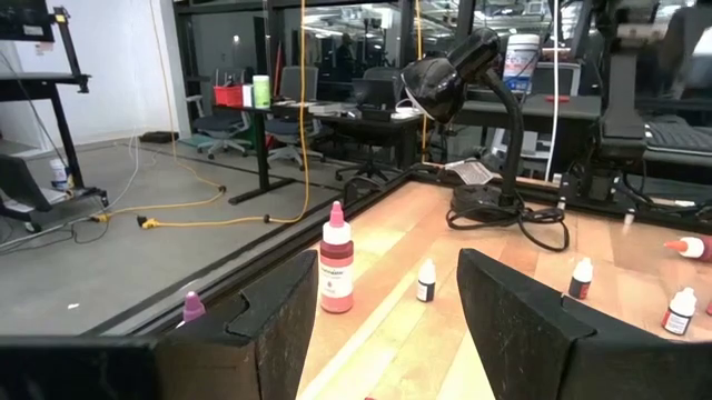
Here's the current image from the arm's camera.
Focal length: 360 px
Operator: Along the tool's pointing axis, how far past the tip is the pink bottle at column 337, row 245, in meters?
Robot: About 0.22 meters.
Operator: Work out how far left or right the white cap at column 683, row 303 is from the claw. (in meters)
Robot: Right by 0.31 meters.
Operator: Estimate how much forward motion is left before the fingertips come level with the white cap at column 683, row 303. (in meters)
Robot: About 0.20 meters.
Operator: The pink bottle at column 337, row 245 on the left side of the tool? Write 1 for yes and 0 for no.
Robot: 1
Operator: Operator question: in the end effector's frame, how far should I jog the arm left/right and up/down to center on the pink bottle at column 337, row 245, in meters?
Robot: Left by 0.03 meters, then down by 0.10 meters.
